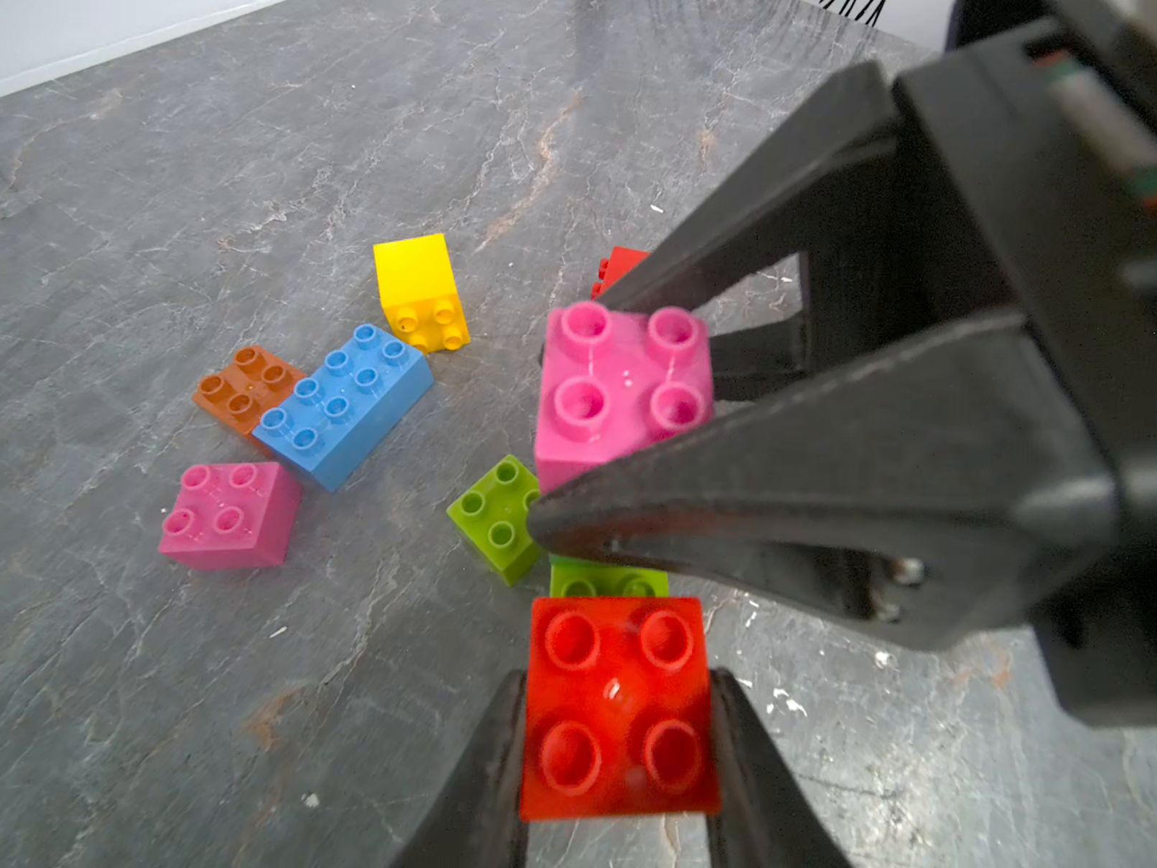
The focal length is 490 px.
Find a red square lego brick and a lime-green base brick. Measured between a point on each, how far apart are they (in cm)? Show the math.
Red square lego brick: at (620, 754), depth ≈ 8.0 cm
Lime-green base brick: at (489, 511), depth ≈ 17.8 cm
Gap in the image plane ≈ 5.3 cm
Depth gap = 17.8 − 8.0 = 9.8 cm
Distance = √(gap in the image plane² + depth gap²) = √(5.3² + 9.8²) = 11.1 cm
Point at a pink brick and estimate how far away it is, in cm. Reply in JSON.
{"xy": [229, 522], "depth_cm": 17.2}
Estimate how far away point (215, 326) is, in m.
0.237
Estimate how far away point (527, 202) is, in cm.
29.8
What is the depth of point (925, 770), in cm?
16.4
